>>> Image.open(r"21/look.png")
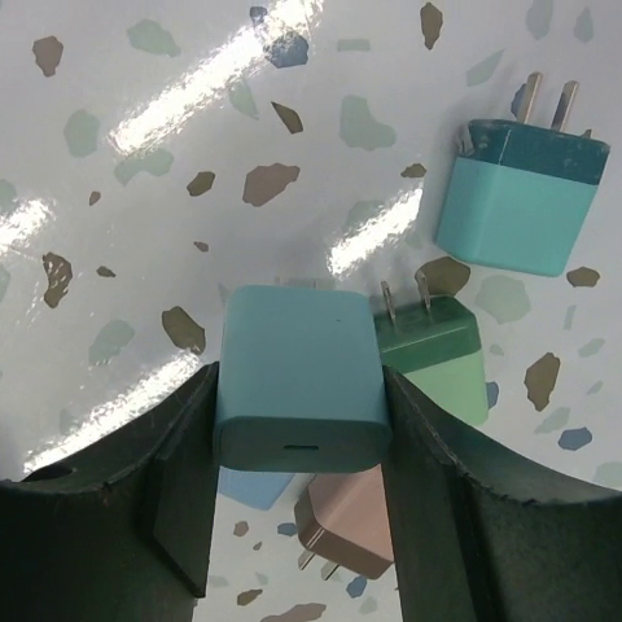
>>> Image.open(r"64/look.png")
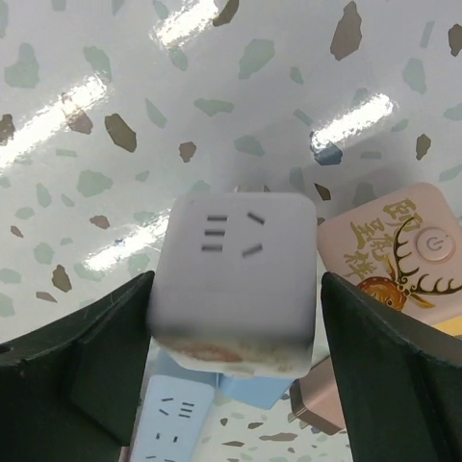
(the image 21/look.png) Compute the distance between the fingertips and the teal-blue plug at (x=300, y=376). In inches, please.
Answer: 0.9
